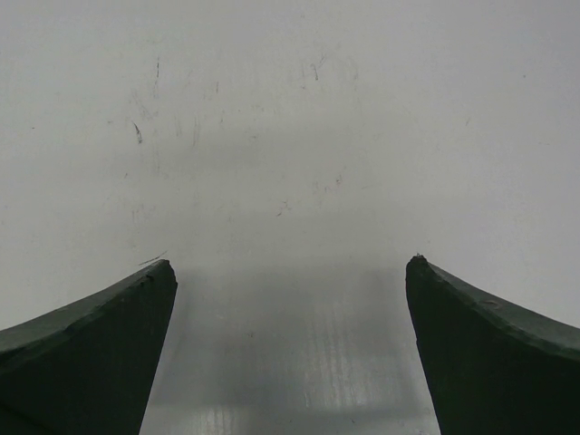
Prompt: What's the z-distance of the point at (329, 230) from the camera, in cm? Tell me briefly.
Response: Relative to the camera, the point at (329, 230) sits at a depth of 19.1cm.

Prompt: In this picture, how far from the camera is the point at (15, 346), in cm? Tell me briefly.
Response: The range from the camera to the point at (15, 346) is 7.0cm.

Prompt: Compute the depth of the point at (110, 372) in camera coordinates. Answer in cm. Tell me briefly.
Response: Looking through the camera, the point at (110, 372) is about 9.6cm away.

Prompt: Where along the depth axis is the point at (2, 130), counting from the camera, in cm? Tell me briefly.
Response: The camera sees the point at (2, 130) at a depth of 20.8cm.

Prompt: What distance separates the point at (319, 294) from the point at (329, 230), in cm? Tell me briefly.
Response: Straight-line distance, the point at (319, 294) to the point at (329, 230): 3.1cm.

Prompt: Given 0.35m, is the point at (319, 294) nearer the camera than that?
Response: Yes

